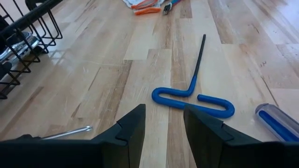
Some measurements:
Query: From this vantage point, how far off is the blue-handled hex key at (190, 90), in cm?
Result: It's roughly 20.7 cm from the lens.
Query: Looking down from my wrist, is the blue-handled hex key at (190, 90) off to my left?
Result: no
